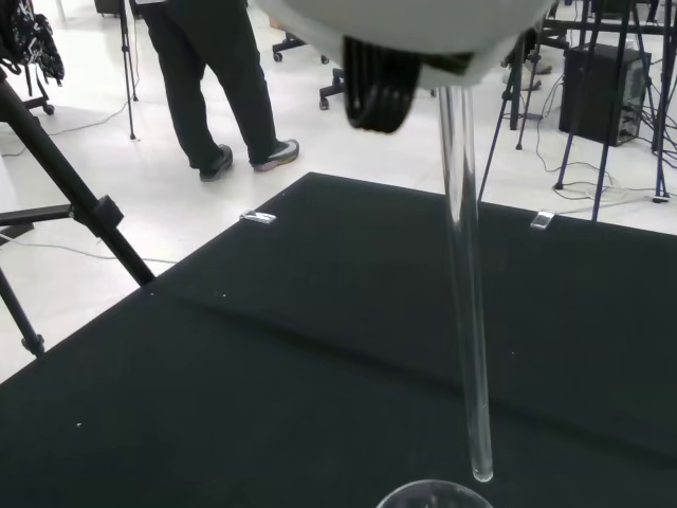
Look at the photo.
**Along the viewing direction, how far away is point [156, 187]? Reply in plain English.**
From the viewpoint of this photo, point [156, 187] is 2.81 m away.

**Is distance camera to point [57, 64] smaller than 8 m?**
yes

**Any idea how far point [288, 50] is from point [152, 268]? Reply in plain English.**
Point [152, 268] lies at a distance from point [288, 50] of about 2.96 m.

**What's the distance to point [288, 50] from the camera position? Reply in plain English.**
The depth of point [288, 50] is 4.73 m.

**Looking at this photo, what's the depth of point [97, 414]? Reply in plain English.**
The distance from the camera to point [97, 414] is 0.54 m.

**closer one? point [152, 268] / point [651, 167]
Reply in plain English.**
Of point [651, 167] and point [152, 268], the one nearer the lens is point [152, 268].

**Compute the depth of point [143, 102] in camera coordinates. Reply in plain English.**
By my estimate, point [143, 102] is 3.90 m from the camera.

**Could you tell me how far apart point [57, 64] and point [97, 414] really are? Reply in plain English.**
Going straight from point [57, 64] to point [97, 414] covers 3.83 m.

